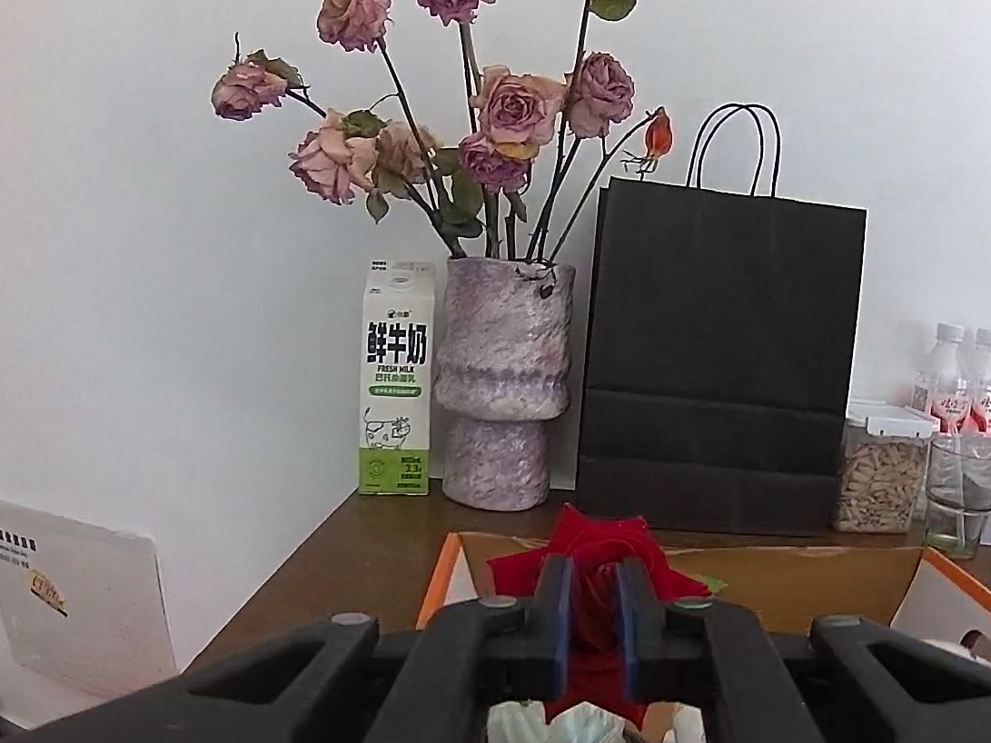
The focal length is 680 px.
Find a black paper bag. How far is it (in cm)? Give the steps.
Position in the image: (720, 361)
Endpoints: (586, 348), (850, 376)
Size in pixels = √((850 − 586)² + (376 − 348)²) = 265 px
True size ≈ 25.5 cm
Distance from the camera = focal length × true size ÷ size in pixels = 680 × 25.5 ÷ 265 = 65.4 cm
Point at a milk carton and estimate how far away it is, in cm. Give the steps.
Position in the image: (395, 379)
Endpoints: (392, 495), (400, 262)
Size in pixels = √((400 − 392)² + (495 − 262)²) = 233 px
True size ≈ 23.4 cm
Distance from the camera = focal length × true size ÷ size in pixels = 680 × 23.4 ÷ 233 = 68.3 cm
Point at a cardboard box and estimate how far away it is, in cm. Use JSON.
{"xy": [820, 579], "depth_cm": 43.5}
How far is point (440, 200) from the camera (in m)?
0.589
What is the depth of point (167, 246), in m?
0.713
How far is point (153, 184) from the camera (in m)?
0.698
